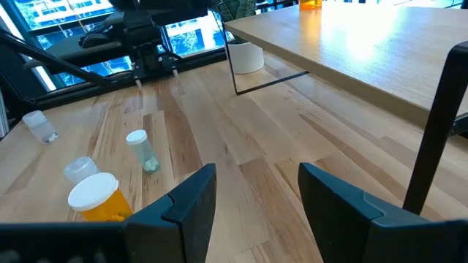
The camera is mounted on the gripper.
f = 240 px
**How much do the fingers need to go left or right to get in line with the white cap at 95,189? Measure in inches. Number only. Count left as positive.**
+6.1

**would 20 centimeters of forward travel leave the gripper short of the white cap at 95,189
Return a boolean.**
False

